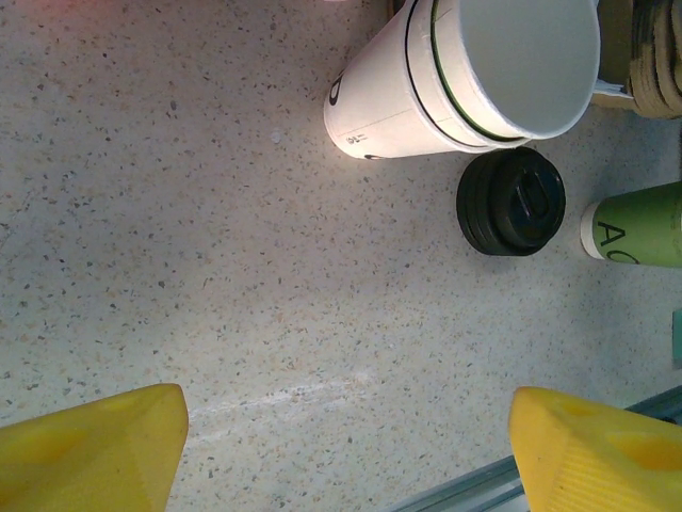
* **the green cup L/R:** Right
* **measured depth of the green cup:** 36.9 centimetres
